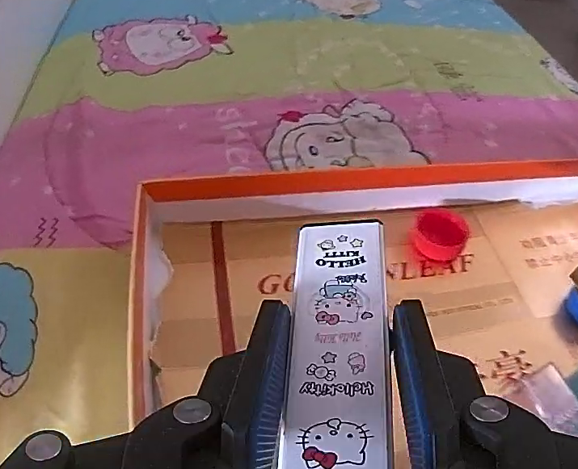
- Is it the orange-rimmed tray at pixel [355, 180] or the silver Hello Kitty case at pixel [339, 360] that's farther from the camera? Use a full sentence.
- Between the orange-rimmed tray at pixel [355, 180] and the silver Hello Kitty case at pixel [339, 360], the object deeper in the scene is the orange-rimmed tray.
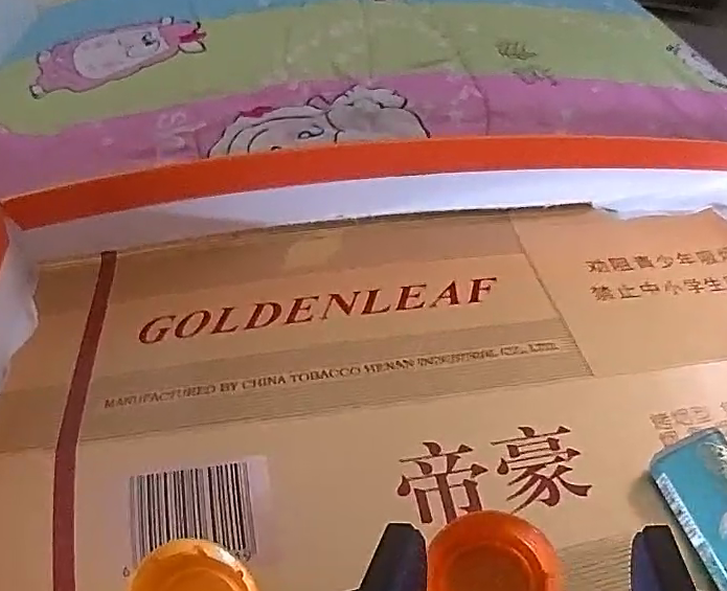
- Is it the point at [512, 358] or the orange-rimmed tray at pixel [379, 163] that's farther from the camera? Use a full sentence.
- Between the point at [512, 358] and the orange-rimmed tray at pixel [379, 163], the object deeper in the scene is the orange-rimmed tray at pixel [379, 163].
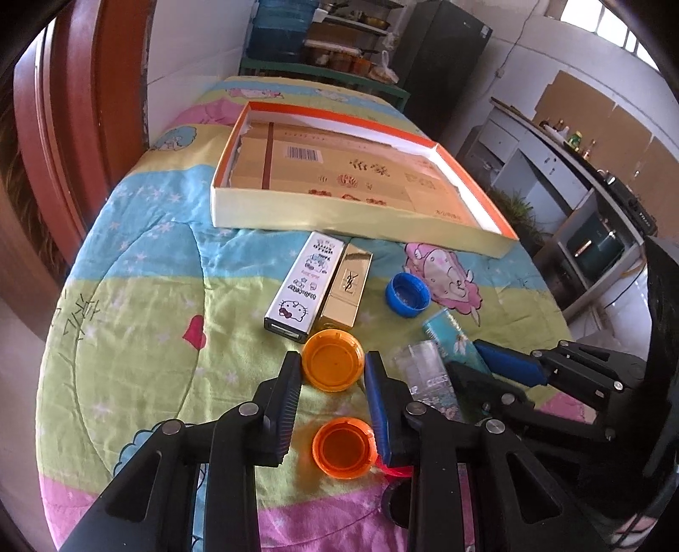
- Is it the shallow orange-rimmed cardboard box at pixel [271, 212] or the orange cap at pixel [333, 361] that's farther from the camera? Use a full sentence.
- Between the shallow orange-rimmed cardboard box at pixel [271, 212] and the orange cap at pixel [333, 361], the object deeper in the scene is the shallow orange-rimmed cardboard box.
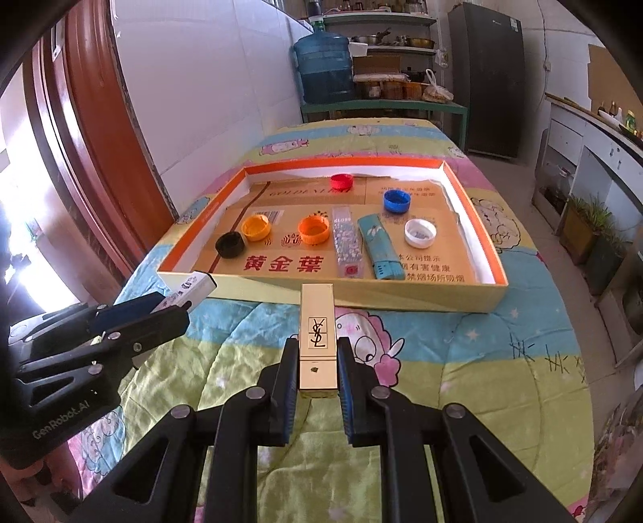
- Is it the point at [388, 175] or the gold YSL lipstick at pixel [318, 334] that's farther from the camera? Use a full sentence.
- Between the point at [388, 175] and the gold YSL lipstick at pixel [318, 334], the object deeper in the scene is the point at [388, 175].
